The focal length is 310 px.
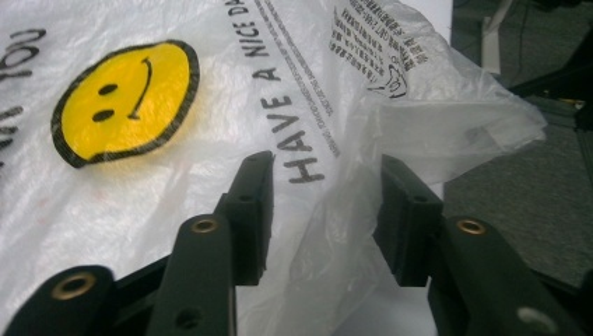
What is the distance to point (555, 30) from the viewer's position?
1.36m

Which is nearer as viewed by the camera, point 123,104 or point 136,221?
point 136,221

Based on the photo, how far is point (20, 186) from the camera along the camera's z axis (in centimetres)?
14.6

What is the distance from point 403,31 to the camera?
152mm

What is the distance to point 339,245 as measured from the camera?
92 mm

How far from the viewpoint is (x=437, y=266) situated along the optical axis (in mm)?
72

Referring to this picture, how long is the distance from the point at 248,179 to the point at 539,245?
1004 millimetres

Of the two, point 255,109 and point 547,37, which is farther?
point 547,37

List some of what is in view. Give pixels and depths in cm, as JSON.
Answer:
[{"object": "bag", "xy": [336, 210], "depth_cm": 9.6}]

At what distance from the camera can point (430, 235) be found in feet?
0.24

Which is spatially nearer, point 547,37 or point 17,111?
point 17,111

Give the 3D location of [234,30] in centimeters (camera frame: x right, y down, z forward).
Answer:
(-4.4, -9.9, 21.8)

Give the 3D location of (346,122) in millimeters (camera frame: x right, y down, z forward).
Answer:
(23, -21, 139)

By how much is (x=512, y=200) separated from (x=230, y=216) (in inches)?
41.17

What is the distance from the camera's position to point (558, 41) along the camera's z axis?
1310 mm

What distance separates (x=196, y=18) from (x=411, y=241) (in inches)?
9.09

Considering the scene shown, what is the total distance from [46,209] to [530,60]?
1.61 metres

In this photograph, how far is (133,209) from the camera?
13.5cm
